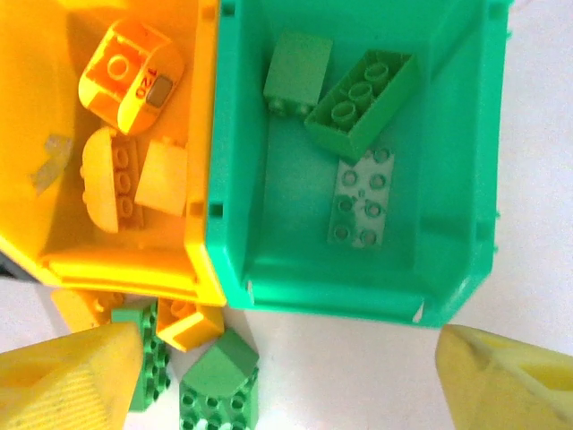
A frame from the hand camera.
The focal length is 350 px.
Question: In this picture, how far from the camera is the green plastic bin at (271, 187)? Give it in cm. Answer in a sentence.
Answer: From the viewpoint of this photo, the green plastic bin at (271, 187) is 22.9 centimeters away.

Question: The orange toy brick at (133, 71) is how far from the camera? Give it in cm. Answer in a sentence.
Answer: The orange toy brick at (133, 71) is at a depth of 20.2 centimeters.

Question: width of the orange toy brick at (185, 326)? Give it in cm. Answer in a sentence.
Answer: The real-world width of the orange toy brick at (185, 326) is close to 4.1 centimeters.

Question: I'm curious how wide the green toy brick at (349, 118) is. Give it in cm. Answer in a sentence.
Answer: The real width of the green toy brick at (349, 118) is roughly 3.6 centimeters.

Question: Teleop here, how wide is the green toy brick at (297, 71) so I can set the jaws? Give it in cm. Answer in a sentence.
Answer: The span of the green toy brick at (297, 71) from edge to edge is 3.1 centimeters.

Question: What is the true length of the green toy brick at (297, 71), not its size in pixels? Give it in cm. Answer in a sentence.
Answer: Tip to tip, the green toy brick at (297, 71) measures about 4.6 centimeters.

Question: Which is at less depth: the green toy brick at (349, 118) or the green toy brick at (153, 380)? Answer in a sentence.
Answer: In this photo, of the green toy brick at (349, 118) and the green toy brick at (153, 380), the one closer to the camera is the green toy brick at (349, 118).

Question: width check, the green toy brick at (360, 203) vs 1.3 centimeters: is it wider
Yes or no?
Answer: Yes

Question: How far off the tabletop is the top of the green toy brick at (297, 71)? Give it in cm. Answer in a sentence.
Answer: Measured up from the tabletop, the highest point of the green toy brick at (297, 71) is at 3.5 centimeters.

